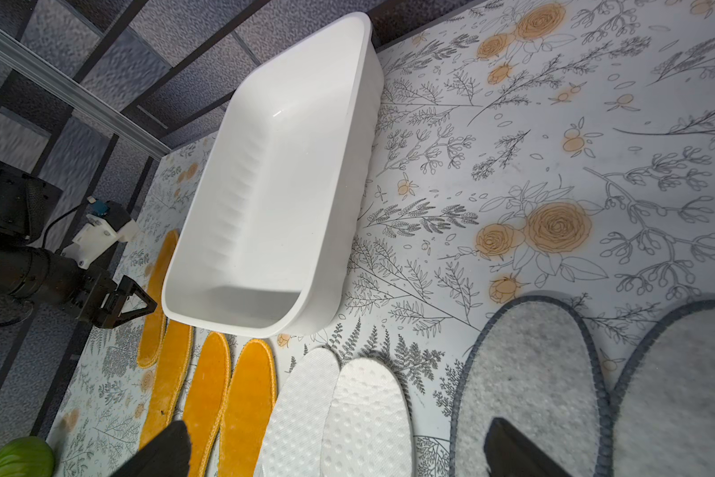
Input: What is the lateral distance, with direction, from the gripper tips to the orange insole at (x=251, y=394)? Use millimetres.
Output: Left by 90 mm.
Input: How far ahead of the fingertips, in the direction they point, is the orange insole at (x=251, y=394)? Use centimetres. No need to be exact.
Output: 17 cm.
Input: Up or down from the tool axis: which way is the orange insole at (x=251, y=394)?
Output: Down.
